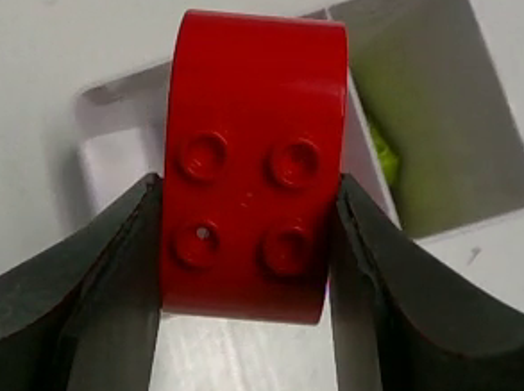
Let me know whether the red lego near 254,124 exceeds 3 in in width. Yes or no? no
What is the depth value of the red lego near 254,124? about 12.6 cm
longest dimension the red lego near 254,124 about 5.7 cm
